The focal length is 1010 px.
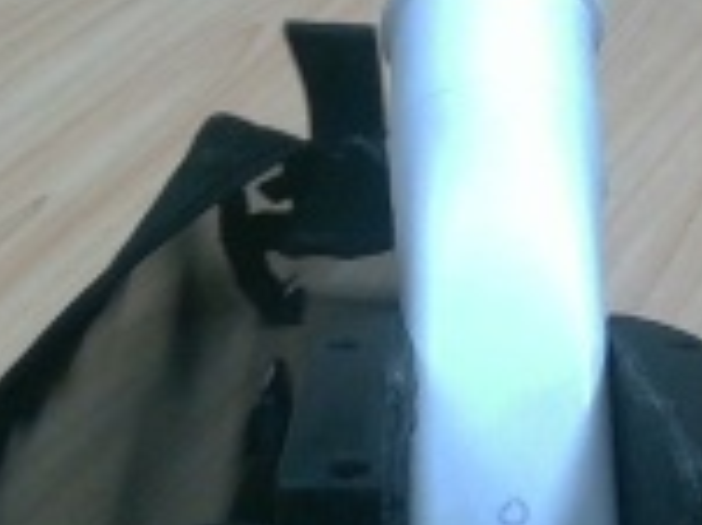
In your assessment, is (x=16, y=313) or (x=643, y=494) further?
(x=16, y=313)

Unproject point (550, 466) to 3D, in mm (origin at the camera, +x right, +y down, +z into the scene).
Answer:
(19, 19, 92)

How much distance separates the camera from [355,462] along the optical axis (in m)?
0.08

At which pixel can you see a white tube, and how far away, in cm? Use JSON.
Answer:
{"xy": [495, 281], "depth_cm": 10.0}

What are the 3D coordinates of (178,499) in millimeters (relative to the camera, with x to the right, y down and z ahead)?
(-40, 55, 233)

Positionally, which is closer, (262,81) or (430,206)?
(430,206)

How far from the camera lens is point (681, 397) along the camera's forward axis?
0.280 ft

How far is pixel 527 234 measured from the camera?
0.10 meters

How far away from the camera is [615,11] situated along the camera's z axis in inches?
13.49

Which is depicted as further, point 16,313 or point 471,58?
point 16,313

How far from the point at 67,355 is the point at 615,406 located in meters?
0.11

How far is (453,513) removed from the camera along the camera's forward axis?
0.09 metres

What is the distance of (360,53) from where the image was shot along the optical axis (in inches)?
8.22

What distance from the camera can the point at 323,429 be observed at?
0.08m

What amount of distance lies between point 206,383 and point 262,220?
0.143ft

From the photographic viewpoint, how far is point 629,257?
0.881 feet
